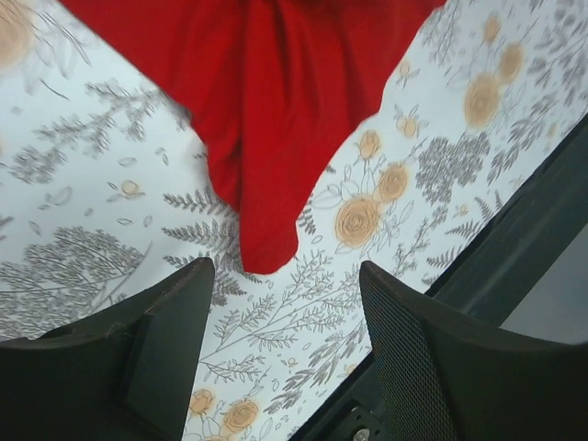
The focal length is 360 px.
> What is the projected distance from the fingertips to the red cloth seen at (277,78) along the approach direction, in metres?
0.106 m.
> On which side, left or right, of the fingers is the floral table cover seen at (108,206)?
Left.
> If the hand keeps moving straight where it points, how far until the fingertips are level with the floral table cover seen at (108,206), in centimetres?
4.9 cm.
